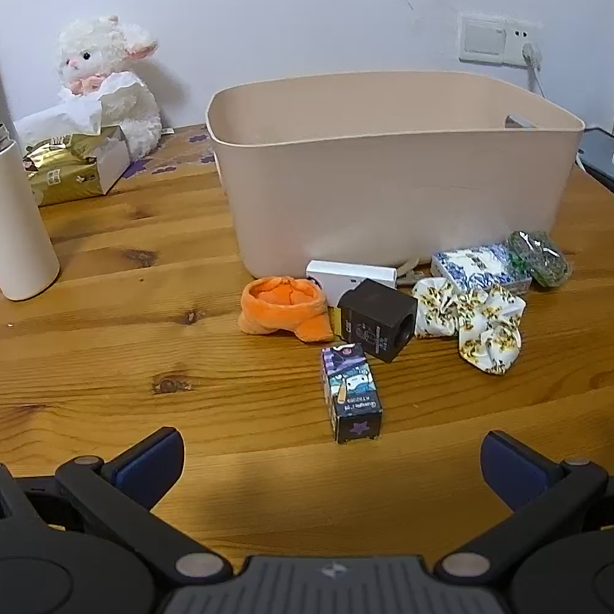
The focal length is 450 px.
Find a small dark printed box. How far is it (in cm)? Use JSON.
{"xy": [352, 393], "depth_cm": 23.4}
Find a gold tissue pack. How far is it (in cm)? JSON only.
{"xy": [69, 171], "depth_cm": 46.1}
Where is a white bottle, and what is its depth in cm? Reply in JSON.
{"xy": [6, 217], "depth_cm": 29.1}
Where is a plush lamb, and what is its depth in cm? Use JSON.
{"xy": [106, 74], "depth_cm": 49.5}
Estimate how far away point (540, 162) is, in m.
0.30
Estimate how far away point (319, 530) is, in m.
0.20
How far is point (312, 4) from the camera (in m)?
0.58
